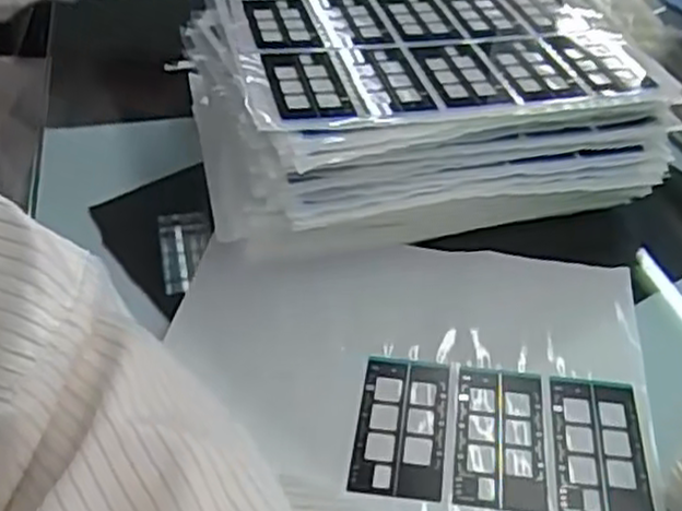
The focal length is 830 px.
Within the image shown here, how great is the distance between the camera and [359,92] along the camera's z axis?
0.517m

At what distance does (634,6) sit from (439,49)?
36.2 cm

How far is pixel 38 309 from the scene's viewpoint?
27.2cm

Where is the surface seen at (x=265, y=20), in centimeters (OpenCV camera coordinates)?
(-5.4, -16.9, 59.2)

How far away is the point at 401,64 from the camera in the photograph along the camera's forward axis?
53.3cm

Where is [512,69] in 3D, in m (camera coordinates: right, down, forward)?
(0.113, -0.123, 0.534)

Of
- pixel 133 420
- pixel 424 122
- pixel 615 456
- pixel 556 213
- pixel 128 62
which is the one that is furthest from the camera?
pixel 128 62

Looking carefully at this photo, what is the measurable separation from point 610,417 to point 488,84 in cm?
22.3

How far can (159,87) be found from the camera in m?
0.817

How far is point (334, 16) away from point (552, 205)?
8.17 inches

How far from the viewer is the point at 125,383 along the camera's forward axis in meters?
0.271

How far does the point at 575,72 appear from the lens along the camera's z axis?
1.784ft

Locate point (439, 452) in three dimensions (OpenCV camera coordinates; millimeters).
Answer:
(50, 100, 420)

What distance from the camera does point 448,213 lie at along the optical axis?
1.723ft

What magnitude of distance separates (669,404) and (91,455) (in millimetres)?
404

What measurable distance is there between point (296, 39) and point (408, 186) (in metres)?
0.156

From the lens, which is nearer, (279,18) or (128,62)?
(279,18)

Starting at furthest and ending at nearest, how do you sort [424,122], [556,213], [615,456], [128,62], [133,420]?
[128,62] → [556,213] → [424,122] → [615,456] → [133,420]

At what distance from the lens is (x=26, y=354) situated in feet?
0.871

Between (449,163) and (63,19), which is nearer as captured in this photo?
(449,163)

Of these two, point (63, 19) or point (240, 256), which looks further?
point (63, 19)

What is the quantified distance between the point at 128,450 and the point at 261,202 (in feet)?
0.828

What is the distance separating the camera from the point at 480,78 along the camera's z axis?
0.532m
